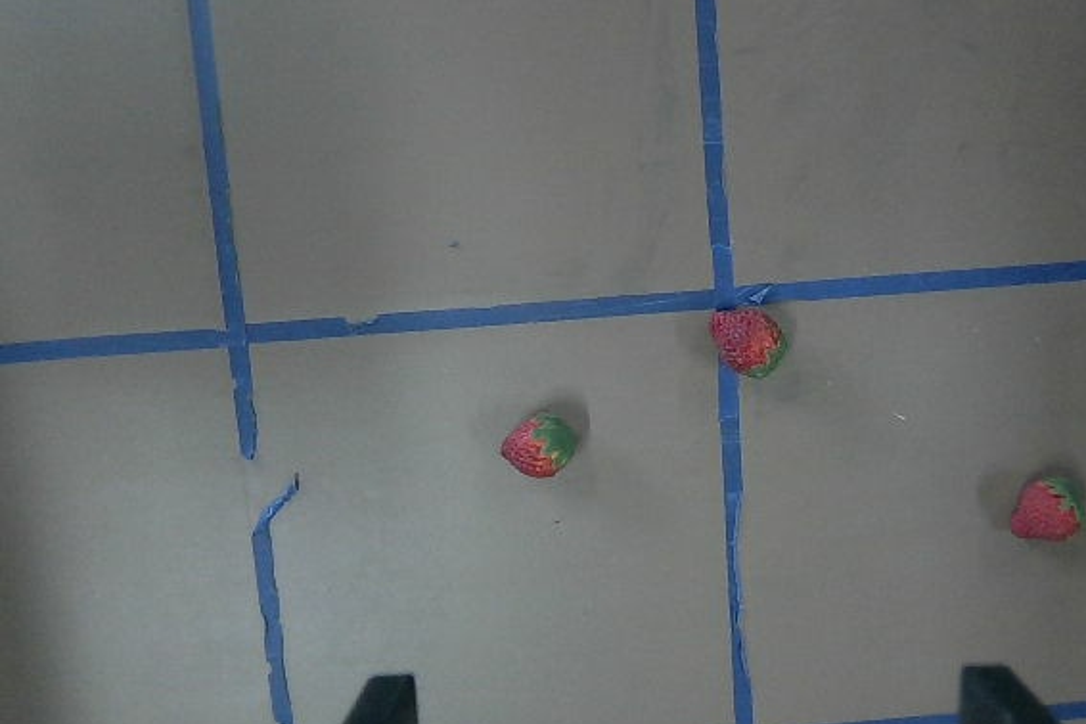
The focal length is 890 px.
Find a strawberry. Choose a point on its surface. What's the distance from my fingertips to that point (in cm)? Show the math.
Where the fingertips would meet: pixel (683, 691), depth: about 16.0 cm
Strawberry: pixel (751, 343), depth: about 41.9 cm
Forward = object depth - fingertip depth = 41.9 - 16.0 = 25.9 cm
Right of the fingertips: about 5.2 cm
Down from the fingertips: about -7.0 cm
Total distance = sqrt(forward^2 + right^2 + down^2) = sqrt(25.9^2 + 5.2^2 + (-7.0)^2) = 27.3 cm
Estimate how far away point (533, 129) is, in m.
0.43
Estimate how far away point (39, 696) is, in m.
0.46
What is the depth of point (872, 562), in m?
0.47
